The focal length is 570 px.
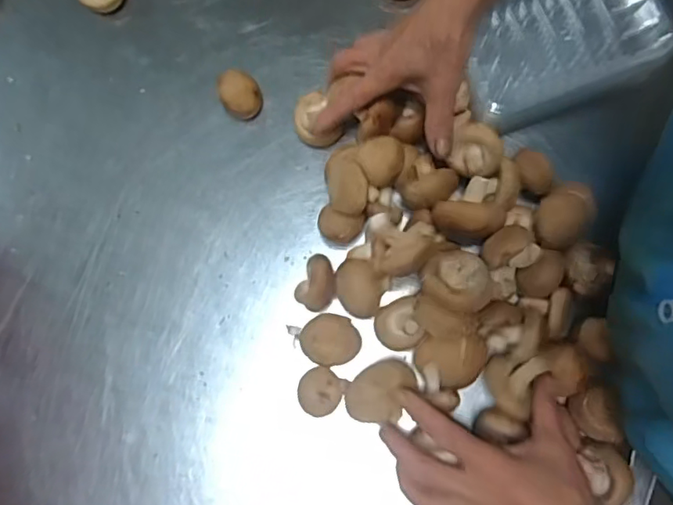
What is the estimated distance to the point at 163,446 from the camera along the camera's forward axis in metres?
0.489

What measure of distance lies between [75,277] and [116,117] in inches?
6.00

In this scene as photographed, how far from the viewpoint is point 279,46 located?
1.779ft

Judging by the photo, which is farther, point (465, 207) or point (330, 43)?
point (330, 43)

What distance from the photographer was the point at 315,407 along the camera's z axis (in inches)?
18.52

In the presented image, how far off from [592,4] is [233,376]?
453 mm

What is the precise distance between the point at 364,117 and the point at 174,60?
0.666 ft

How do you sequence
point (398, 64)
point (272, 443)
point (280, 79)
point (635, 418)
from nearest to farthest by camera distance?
1. point (635, 418)
2. point (398, 64)
3. point (272, 443)
4. point (280, 79)

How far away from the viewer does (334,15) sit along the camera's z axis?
1.785 feet

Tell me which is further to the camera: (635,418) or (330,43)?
(330,43)

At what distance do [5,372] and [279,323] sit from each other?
24.3 cm

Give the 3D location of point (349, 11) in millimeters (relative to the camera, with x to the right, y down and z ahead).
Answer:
(13, -232, 546)

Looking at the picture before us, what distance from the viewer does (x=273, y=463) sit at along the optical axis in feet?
1.587

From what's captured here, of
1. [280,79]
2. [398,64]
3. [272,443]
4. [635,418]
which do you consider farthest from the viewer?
[280,79]

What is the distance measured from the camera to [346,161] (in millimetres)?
455

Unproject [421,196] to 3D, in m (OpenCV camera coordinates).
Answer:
(0.070, -0.045, 0.463)

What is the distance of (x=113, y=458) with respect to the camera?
19.29 inches

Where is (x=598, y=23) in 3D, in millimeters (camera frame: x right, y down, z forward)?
(229, -201, 490)

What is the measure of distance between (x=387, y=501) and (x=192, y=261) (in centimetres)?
26.5

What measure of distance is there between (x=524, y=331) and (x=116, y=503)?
369mm

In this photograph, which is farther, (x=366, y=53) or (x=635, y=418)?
(x=366, y=53)

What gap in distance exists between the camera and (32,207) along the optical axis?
522 mm

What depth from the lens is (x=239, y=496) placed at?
1.566ft
